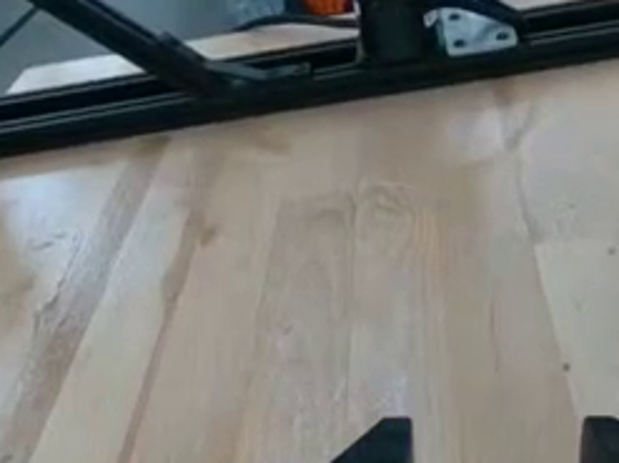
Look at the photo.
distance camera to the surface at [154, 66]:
607 mm
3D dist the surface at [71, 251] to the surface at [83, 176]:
99 mm
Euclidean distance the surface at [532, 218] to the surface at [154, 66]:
310 mm
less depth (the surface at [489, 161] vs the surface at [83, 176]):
the surface at [489, 161]
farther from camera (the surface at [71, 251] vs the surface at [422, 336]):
the surface at [71, 251]
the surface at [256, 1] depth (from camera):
2847 mm
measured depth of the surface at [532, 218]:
425 mm
